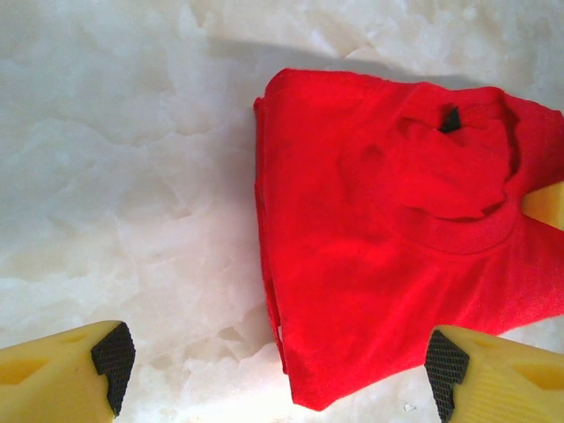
The depth of the spot at pixel [94, 242] is 17 cm.
As far as I can tell, the spot at pixel [263, 262] is 19 cm from the camera.
Relative to the camera, the spot at pixel [152, 203] sits at a depth of 18 cm.
The distance between the camera and the spot at pixel [399, 196] comes out to 22 cm.
